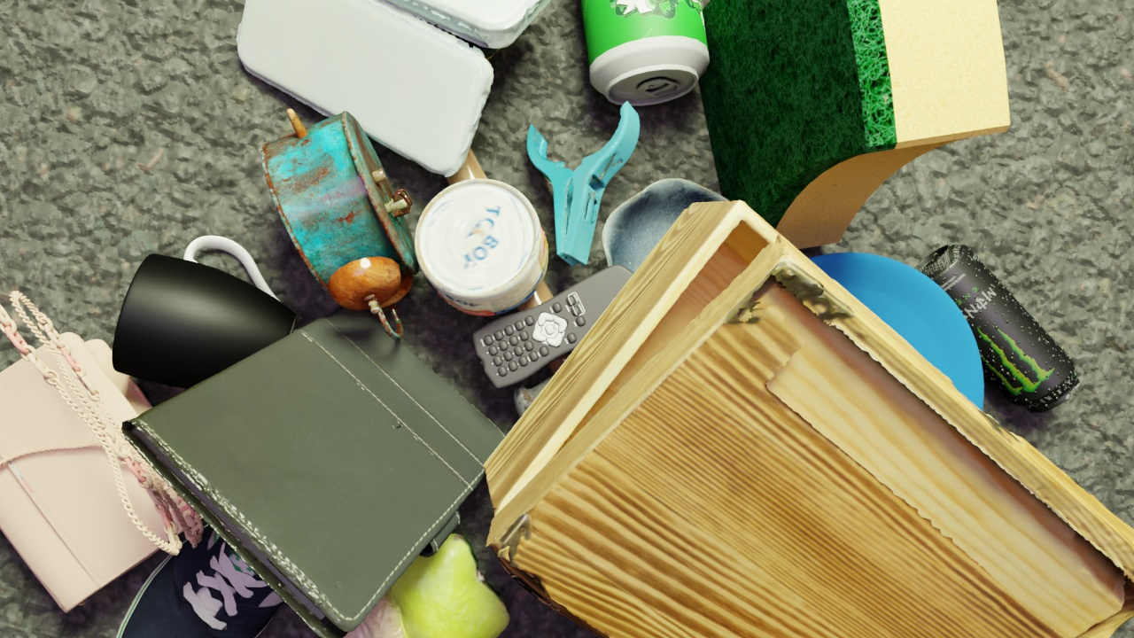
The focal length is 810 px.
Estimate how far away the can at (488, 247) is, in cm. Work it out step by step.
Edge pixels: (480, 178), (480, 316)
True size across the line of sight ≈ 9.3 cm
Size in the image = 316 - 178 = 138 px
Depth = focal length * true size / size in the image = 810 * 9.3 / 138 = 54.6 cm
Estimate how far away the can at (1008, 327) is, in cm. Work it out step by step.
Edge pixels: (928, 256), (1062, 403)
True size across the line of sight ≈ 15.0 cm
Size in the image = sqrt((1062 - 928)^2 + (403 - 256)^2) = 199 px
Depth = focal length * true size / size in the image = 810 * 15.0 / 199 = 61.1 cm
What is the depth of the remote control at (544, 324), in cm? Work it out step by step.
Edge pixels: (476, 353), (632, 275)
True size across the line of sight ≈ 12.0 cm
Size in the image = sqrt((632 - 476)^2 + (353 - 275)^2) = 174 px
Depth = focal length * true size / size in the image = 810 * 12.0 / 174 = 55.9 cm
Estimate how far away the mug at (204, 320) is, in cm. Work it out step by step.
Edge pixels: (112, 359), (264, 277)
True size across the line of sight ≈ 12.0 cm
Size in the image = sqrt((264 - 112)^2 + (359 - 277)^2) = 173 px
Depth = focal length * true size / size in the image = 810 * 12.0 / 173 = 56.2 cm
